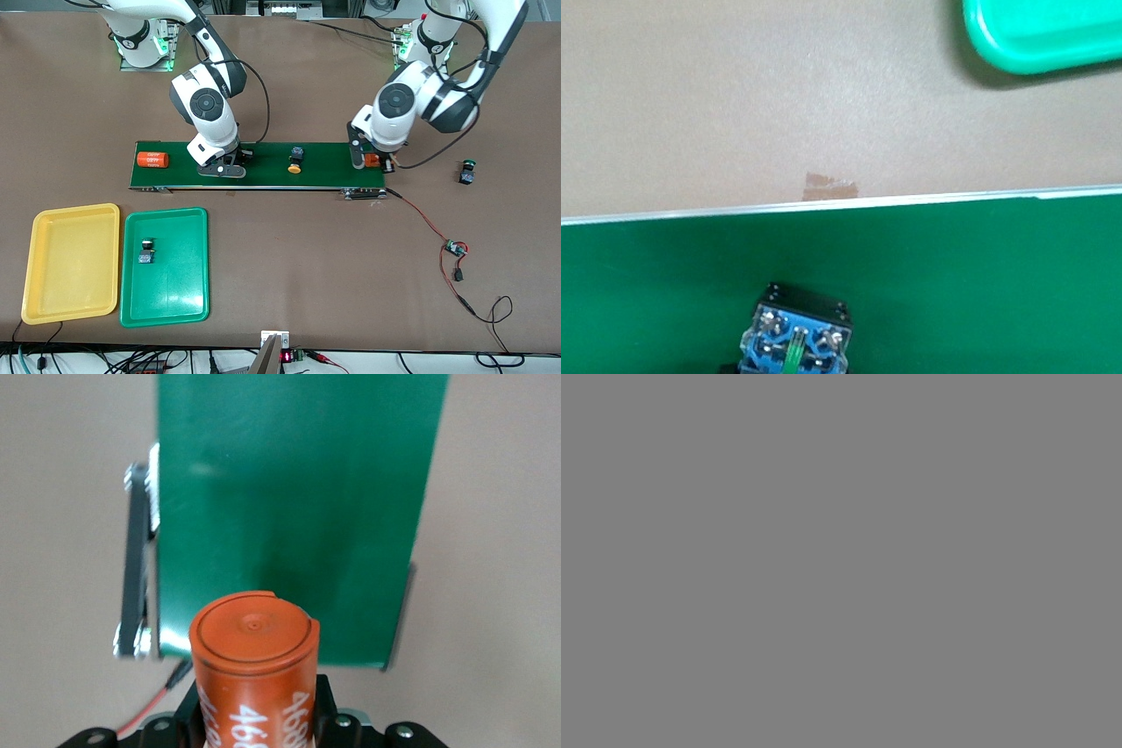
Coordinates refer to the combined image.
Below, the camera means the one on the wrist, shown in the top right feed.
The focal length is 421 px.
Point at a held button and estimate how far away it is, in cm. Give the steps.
Location: (792, 352)
Edges: (751, 324), (846, 348)
Size in pixels = √((846 - 751)² + (348 - 324)²) = 98 px
Actual size ≈ 3.4 cm
Distance from the camera = focal length · actual size / size in pixels = 421 · 3.4 / 98 = 14.6 cm
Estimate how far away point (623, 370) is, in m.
0.175
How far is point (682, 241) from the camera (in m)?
0.166
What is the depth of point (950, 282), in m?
0.166
